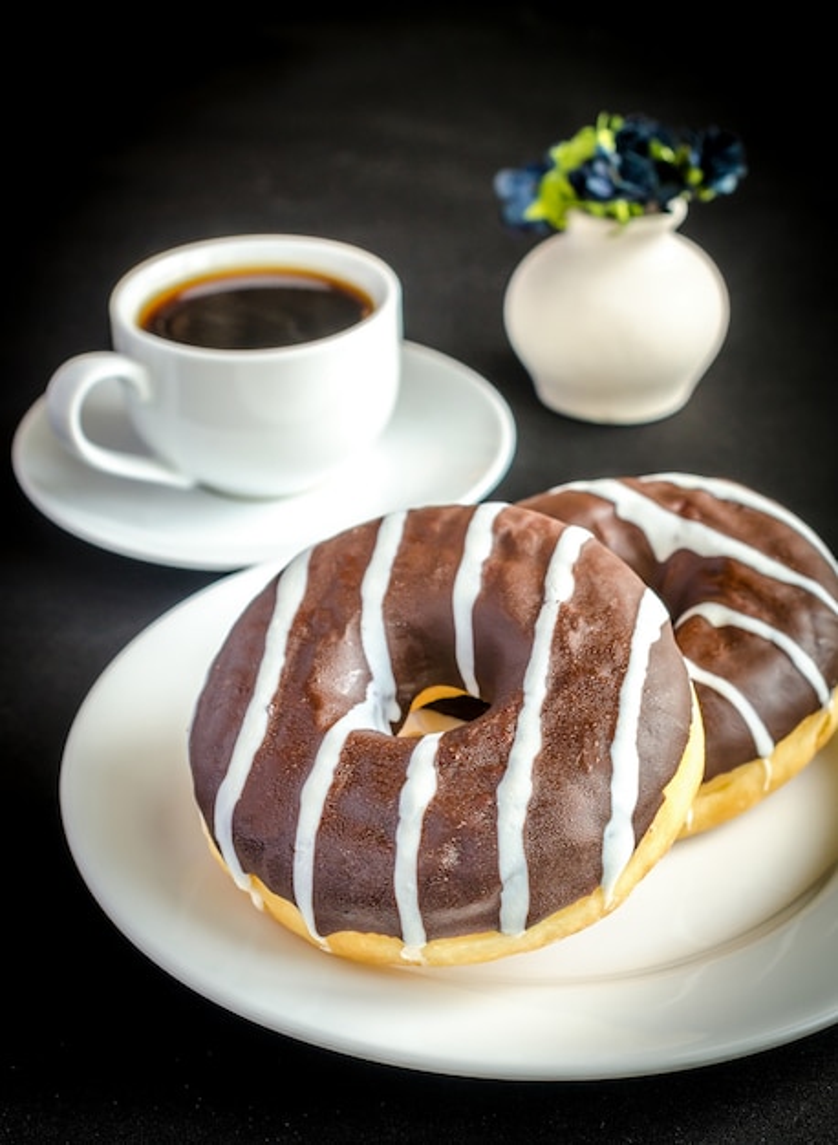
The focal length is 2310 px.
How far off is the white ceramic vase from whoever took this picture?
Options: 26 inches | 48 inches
26 inches
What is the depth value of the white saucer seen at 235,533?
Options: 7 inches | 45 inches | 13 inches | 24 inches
24 inches
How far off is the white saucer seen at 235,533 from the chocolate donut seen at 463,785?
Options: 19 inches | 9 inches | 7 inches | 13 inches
7 inches
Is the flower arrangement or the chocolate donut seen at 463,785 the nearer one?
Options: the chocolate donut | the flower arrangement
the chocolate donut
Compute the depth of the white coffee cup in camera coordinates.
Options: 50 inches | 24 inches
24 inches
